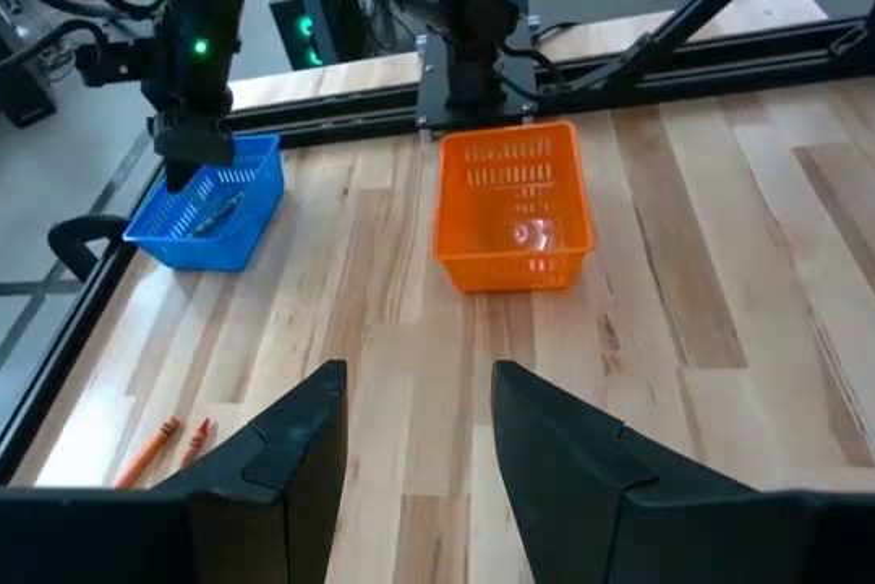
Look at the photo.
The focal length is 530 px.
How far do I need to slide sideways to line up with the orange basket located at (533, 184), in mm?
132 mm right, approximately.
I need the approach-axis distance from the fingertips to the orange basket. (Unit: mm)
394 mm in the pointing direction.
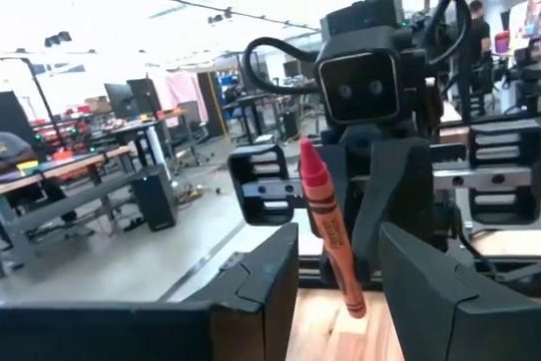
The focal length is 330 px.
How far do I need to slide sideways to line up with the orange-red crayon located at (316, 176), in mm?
9 mm left, approximately.
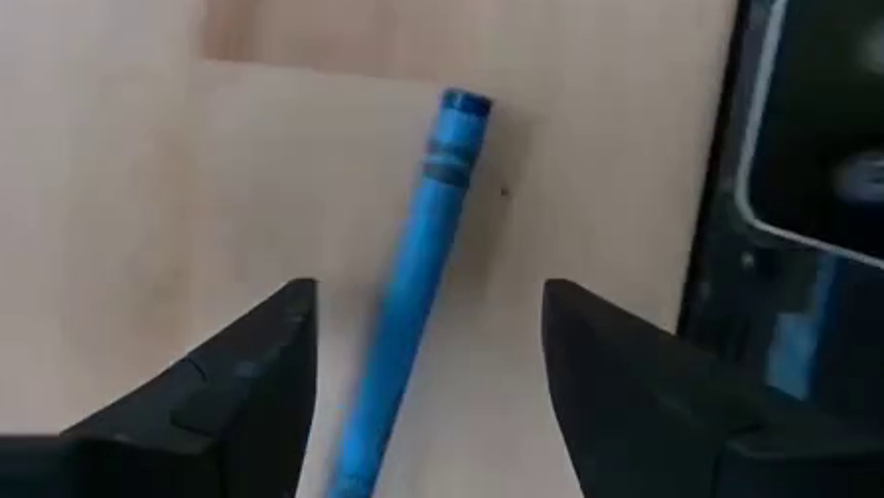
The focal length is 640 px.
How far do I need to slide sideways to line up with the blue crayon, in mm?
3 mm right, approximately.
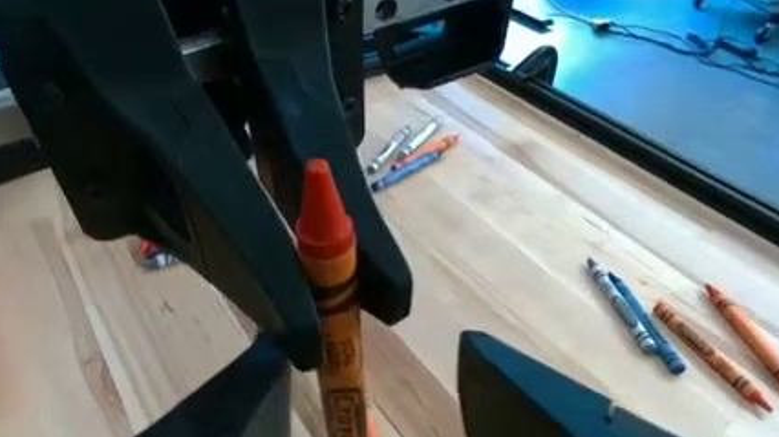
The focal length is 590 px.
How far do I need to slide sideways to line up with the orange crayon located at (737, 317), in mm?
272 mm right, approximately.
